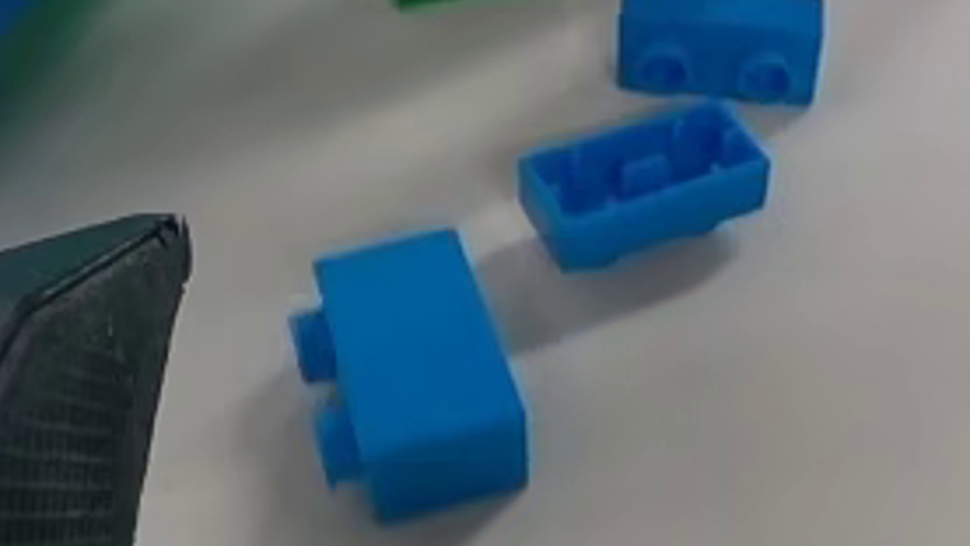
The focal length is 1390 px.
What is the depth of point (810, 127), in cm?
22.2
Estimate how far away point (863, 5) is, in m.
0.245
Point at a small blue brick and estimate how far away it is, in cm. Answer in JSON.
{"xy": [425, 418], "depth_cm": 16.3}
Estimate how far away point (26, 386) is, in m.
0.072
